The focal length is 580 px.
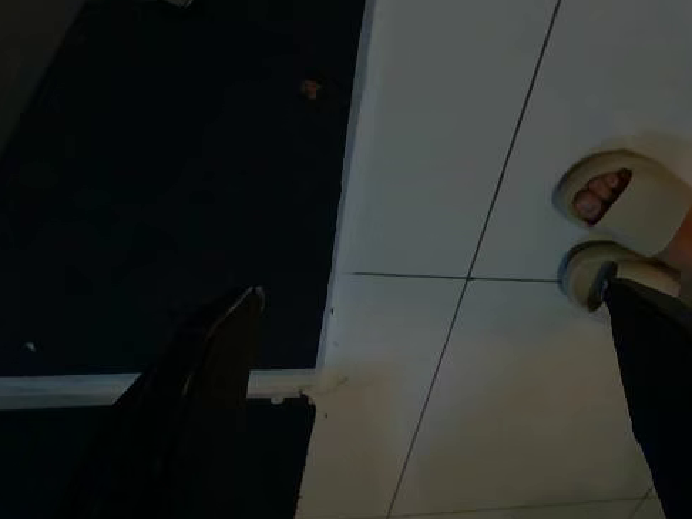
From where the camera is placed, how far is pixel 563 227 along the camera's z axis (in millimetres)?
679

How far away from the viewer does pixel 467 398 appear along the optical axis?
2.750 feet

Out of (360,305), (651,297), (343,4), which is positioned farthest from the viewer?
(360,305)

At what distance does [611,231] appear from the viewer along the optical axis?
65.4cm

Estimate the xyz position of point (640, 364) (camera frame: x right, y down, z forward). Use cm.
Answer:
(4.9, 1.8, 9.5)

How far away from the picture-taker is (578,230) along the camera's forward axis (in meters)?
0.68

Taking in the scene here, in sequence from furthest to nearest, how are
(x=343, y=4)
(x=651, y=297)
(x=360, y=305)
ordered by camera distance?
(x=360, y=305), (x=343, y=4), (x=651, y=297)

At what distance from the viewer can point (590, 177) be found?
2.047 feet

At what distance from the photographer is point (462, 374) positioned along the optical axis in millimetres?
809

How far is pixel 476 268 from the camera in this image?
70.2cm

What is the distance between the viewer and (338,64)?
1.803 ft

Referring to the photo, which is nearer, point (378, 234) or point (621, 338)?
point (621, 338)

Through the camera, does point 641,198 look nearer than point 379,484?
Yes

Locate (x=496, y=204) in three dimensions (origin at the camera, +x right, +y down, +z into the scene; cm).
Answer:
(17.4, -6.4, 65.7)

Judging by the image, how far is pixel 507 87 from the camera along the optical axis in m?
0.58

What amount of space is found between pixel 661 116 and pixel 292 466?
28.02 inches

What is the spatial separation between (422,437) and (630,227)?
43.1cm

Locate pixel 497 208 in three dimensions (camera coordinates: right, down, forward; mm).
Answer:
(177, -59, 660)

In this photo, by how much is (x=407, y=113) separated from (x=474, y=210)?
0.15m

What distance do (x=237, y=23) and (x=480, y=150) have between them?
282 millimetres

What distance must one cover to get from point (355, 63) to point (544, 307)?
1.363 feet

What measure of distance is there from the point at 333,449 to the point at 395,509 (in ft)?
0.56

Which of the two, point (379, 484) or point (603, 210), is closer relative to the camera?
point (603, 210)
